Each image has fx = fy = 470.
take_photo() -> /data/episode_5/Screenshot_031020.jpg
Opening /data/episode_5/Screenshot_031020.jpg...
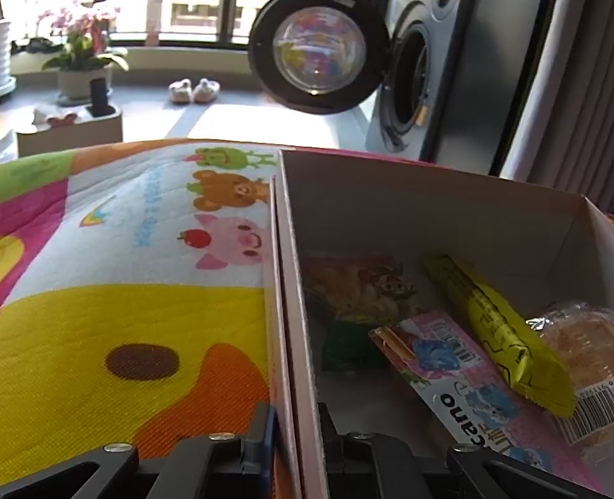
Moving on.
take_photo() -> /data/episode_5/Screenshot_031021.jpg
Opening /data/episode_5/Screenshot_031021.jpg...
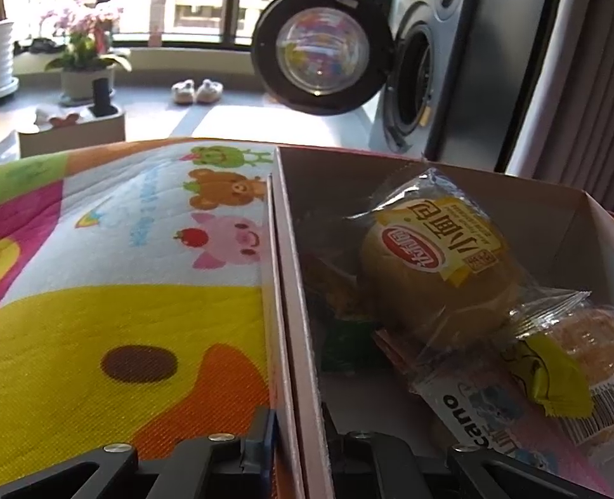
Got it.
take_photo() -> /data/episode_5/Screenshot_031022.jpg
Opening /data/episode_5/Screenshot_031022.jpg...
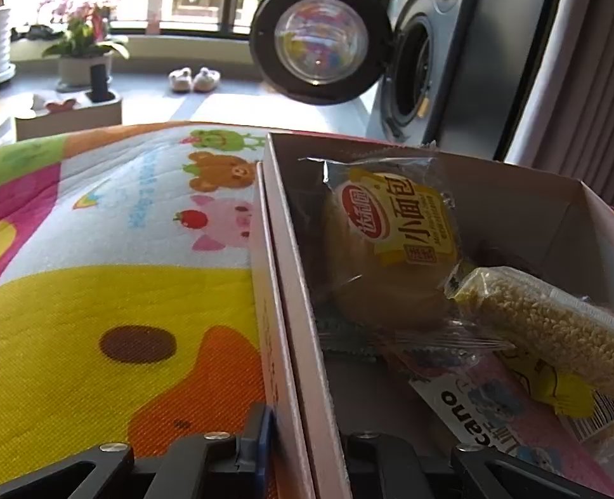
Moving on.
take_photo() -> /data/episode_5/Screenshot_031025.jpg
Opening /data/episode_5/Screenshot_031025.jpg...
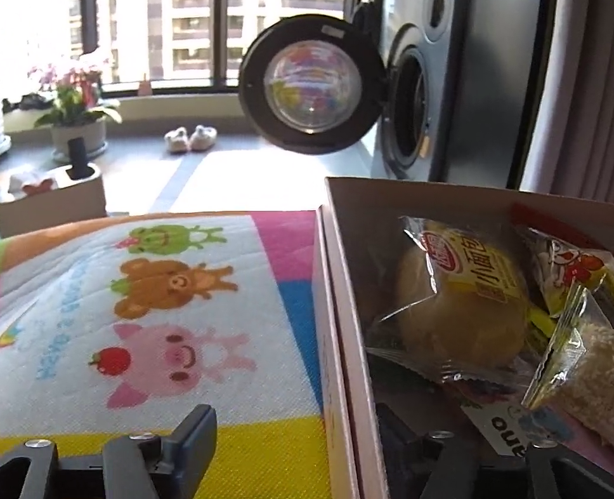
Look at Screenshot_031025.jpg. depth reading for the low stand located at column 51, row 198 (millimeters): 849
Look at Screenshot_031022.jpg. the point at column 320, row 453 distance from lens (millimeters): 97
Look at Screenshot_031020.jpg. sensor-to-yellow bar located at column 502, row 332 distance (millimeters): 195
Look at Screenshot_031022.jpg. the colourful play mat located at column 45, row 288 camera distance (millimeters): 210
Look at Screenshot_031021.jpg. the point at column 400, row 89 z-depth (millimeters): 1582
